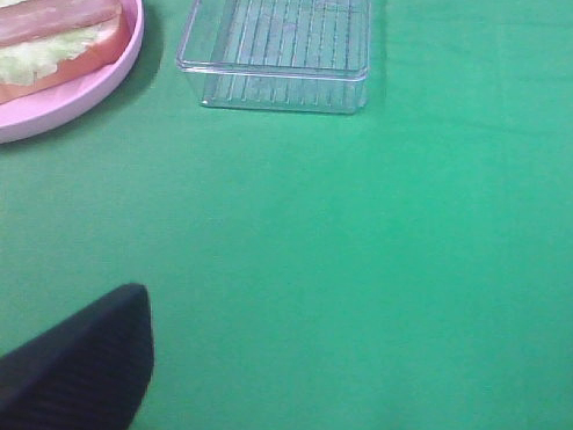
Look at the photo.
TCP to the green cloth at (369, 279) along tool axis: 214 millimetres.
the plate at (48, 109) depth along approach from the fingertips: 279 millimetres.
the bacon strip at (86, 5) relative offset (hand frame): 207 millimetres left, 38 millimetres up, 362 millimetres forward.
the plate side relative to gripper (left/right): Left.
